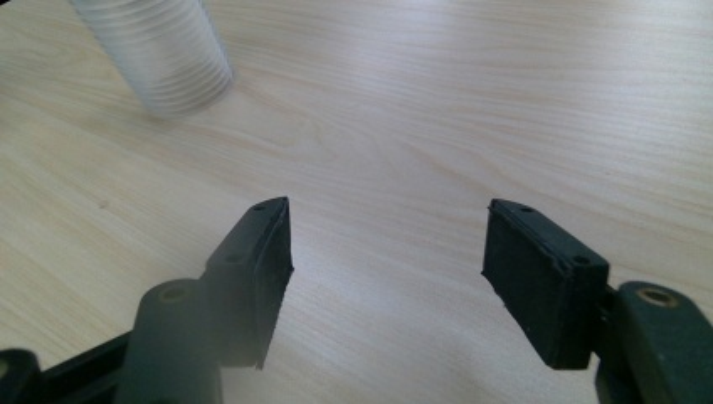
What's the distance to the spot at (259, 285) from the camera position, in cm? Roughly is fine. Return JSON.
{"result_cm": 7}
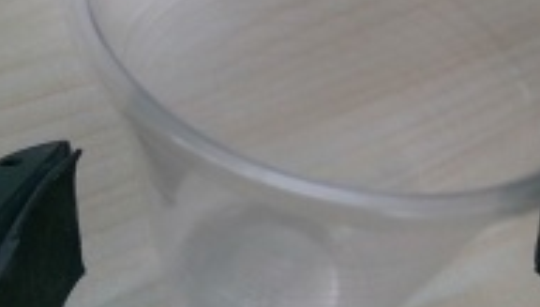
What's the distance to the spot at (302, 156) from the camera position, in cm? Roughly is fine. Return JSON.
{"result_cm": 18}
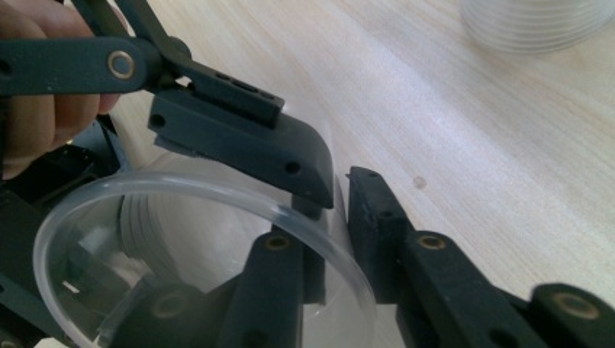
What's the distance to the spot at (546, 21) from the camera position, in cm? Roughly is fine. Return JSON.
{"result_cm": 13}
